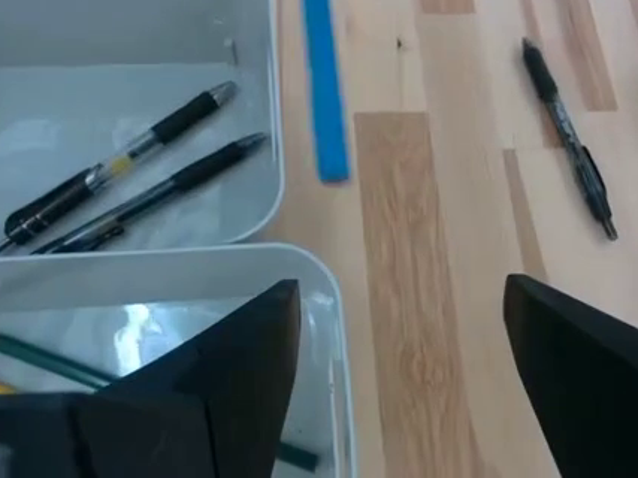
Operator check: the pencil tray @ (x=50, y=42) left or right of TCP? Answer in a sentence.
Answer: Relative to the end effector, the pencil tray @ (x=50, y=42) falls on the left.
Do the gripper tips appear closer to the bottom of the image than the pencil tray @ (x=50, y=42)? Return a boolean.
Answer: True.
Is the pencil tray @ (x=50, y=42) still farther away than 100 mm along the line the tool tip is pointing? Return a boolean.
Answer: True
